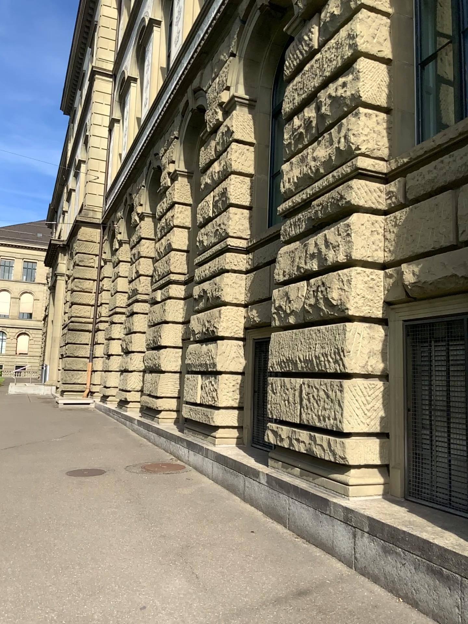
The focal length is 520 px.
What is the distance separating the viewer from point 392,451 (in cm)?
454

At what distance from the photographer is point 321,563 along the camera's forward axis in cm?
408

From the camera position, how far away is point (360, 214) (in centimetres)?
478

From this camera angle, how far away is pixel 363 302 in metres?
4.61

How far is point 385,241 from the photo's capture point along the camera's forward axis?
468 centimetres

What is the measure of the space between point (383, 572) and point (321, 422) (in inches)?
57.3

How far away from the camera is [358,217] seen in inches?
188

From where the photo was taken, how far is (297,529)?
4695 mm

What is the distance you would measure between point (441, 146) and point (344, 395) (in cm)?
227

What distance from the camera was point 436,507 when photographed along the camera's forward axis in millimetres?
4215

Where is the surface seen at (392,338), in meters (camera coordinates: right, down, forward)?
(1.44, 0.30, 4.68)

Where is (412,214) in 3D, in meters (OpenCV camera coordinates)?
(1.55, -0.79, 4.51)

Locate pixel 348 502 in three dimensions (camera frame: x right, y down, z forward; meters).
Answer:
(0.94, 1.60, 4.23)

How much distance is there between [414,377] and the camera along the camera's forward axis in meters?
4.54
